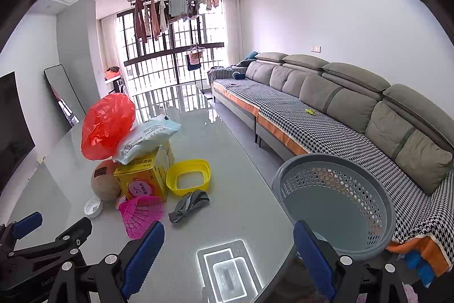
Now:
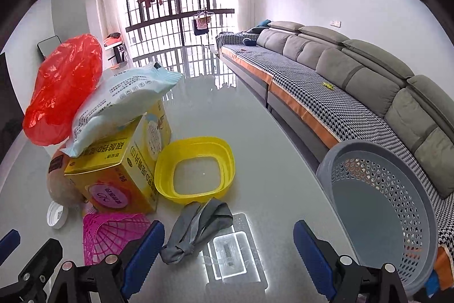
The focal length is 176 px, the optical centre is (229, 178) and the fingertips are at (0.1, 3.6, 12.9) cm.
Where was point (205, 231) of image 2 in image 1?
[193, 206]
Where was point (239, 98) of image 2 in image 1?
[230, 131]
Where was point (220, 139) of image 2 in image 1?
[204, 160]
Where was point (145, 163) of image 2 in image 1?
[161, 172]
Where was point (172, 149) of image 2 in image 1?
[175, 167]
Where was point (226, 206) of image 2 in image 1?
[205, 193]
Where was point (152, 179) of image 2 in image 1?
[165, 181]
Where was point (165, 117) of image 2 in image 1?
[170, 148]
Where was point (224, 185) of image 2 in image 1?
[205, 182]
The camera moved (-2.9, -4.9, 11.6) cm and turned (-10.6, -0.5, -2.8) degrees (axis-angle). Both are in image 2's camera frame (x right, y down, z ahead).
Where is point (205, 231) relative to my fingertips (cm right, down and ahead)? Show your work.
Same point in image 1: (193, 206)
Lens distortion: small
Without the rotation = (193, 206) rotated by (10.6, 0.5, 2.8) degrees = (194, 171)
Disparity in y = 171 − 231 = -60 px
Pixels from centre = 171 − 178 = -7 px
Depth = (focal length × move down − pixels from centre × move ahead) ÷ disparity = (176 × (-4.9) − (-7) × 11.6) ÷ (-60) = (-862.4 − (-81.2)) ÷ (-60) = -781.2 ÷ (-60) = 13.0 cm
Right of the camera ≈ -1.8 cm
Down from the camera ≈ 4.1 cm
From the fingertips = (right, down, depth) − fingertips = (-1.8, 4.1, 13.0) − (0.1, 3.6, 12.9) = (-1.9, 0.5, 0.1) cm
Between the fingers? yes
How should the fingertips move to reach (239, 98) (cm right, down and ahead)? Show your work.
Same point in image 1: (230, 131)
Lens distortion: small
Without the rotation = (230, 131) rotated by (10.6, 0.5, 2.8) degrees = (235, 94)
Disparity in x = 235 − 239 = -4 px, too small to triangulate
Depth ≈ 25.8 cm
Right of the camera ≈ 1.7 cm
Down from the camera ≈ -12.7 cm
From the fingertips = (right, down, depth) − fingertips = (1.7, -12.7, 25.8) − (0.1, 3.6, 12.9) = (1.6, -16.3, 12.9) cm
Between the fingers? no
